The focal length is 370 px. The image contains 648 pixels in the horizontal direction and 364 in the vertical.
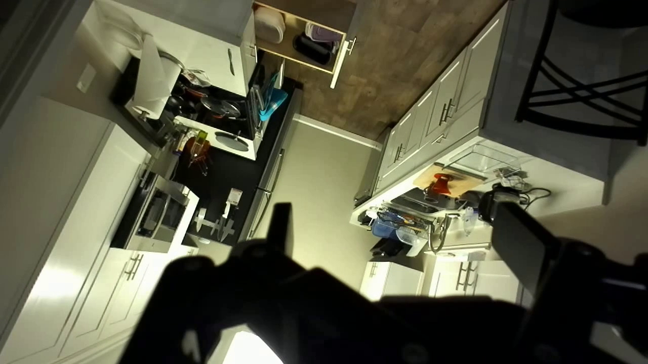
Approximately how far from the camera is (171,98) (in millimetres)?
2607

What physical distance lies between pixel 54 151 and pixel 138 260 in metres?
1.126

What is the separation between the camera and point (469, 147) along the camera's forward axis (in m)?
1.952

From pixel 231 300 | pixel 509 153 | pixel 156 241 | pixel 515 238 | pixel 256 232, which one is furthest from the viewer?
pixel 256 232

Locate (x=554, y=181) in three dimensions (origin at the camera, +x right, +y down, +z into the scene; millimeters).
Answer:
(1237, -6, 2019)

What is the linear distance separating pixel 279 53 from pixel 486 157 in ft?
4.273

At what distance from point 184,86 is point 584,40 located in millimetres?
2241

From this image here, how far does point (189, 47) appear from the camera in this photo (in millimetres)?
1815

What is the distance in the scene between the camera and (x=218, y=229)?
3726mm

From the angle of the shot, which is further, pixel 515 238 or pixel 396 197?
pixel 396 197

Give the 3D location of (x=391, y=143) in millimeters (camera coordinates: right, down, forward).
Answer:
(742, -449, 4216)

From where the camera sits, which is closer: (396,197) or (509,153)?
(509,153)

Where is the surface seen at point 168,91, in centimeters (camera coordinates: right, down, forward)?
(-85.2, -49.5, 200.6)

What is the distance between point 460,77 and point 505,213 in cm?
261.6

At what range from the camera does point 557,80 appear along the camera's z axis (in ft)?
5.561

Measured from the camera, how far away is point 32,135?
1.441m

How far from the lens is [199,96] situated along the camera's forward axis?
8.005 feet

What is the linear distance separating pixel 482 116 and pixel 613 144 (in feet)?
2.186

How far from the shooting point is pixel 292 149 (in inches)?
188.95

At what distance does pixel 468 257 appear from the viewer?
3.011 m

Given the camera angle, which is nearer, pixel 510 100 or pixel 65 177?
pixel 65 177

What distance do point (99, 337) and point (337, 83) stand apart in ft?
9.798

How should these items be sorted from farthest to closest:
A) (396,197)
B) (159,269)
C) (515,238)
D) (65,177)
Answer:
(396,197)
(159,269)
(65,177)
(515,238)
